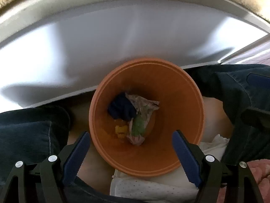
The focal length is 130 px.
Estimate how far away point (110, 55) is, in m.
0.226
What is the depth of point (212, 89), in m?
0.371
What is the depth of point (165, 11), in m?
0.135
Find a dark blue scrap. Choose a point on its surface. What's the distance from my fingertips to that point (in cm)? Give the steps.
Where the fingertips would meet: at (131, 133), depth ≈ 13.1 cm
Dark blue scrap: at (120, 108), depth ≈ 41.3 cm
Forward = object depth − fingertip depth = 41.3 − 13.1 = 28.2 cm
Right of the fingertips ≈ -3.5 cm
Down from the fingertips ≈ -0.8 cm
Straight-line distance = √(forward² + right² + down²) = √(28.2² + (-3.5)² + (-0.8)²) = 28.4 cm
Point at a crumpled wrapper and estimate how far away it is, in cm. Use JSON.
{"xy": [142, 118], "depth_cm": 43.9}
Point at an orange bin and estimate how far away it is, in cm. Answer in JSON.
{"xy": [181, 110], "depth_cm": 33.4}
